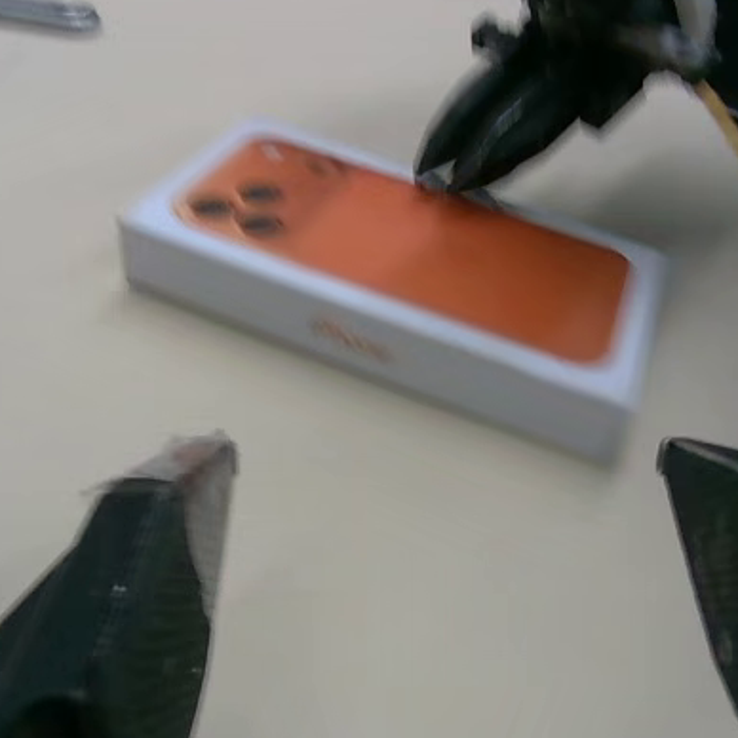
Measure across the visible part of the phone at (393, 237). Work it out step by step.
Actual span ≈ 15.6 cm
Edges: (207, 174), (619, 315)
Span in pixels = √((619 − 207)² + (315 − 174)²) = 435 px
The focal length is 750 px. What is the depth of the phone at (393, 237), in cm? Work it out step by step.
Depth = focal length × actual span ÷ span in pixels = 750 × 15.6 ÷ 435 = 26.9 cm
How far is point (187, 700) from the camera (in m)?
0.078
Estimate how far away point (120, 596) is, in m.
0.064
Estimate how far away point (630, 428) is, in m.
0.238
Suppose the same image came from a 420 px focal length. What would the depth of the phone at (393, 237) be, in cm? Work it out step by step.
Depth = focal length × actual span ÷ span in pixels = 420 × 15.6 ÷ 435 = 15.1 cm
